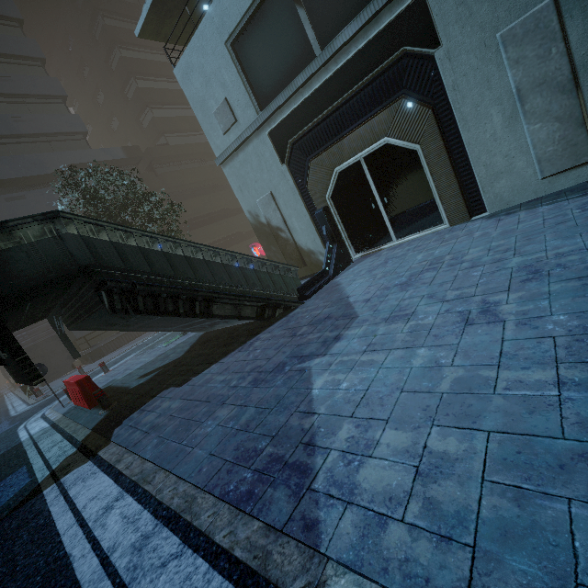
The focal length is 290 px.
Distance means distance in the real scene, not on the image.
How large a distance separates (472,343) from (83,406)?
10798mm

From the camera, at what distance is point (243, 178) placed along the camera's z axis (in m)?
12.8

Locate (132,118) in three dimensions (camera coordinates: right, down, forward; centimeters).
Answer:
(-1735, -1893, 3164)

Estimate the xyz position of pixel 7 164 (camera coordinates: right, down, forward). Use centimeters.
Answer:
(-1936, -873, 1989)

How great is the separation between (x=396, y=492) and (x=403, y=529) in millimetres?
252

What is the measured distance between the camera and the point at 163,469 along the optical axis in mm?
3854

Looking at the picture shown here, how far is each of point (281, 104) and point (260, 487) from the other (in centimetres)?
1126

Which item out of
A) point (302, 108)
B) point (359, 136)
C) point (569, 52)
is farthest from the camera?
point (302, 108)

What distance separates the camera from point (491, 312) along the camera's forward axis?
364cm

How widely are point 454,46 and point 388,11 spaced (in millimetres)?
1986

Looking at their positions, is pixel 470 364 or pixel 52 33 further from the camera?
pixel 52 33

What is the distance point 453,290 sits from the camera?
471cm

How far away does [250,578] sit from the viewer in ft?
6.84

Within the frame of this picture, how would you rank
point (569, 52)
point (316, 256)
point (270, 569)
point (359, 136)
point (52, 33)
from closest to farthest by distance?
point (270, 569)
point (569, 52)
point (359, 136)
point (316, 256)
point (52, 33)

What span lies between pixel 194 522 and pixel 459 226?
29.6 ft

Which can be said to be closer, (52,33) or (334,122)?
(334,122)

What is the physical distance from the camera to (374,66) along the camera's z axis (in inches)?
329

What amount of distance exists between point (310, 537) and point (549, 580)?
4.40ft

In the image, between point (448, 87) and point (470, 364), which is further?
point (448, 87)

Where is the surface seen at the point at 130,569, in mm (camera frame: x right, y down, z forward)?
(-1460, 2450, 2617)

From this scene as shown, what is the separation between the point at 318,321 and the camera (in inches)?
253

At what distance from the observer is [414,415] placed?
2.67 metres

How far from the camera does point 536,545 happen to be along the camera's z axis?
1.50 meters
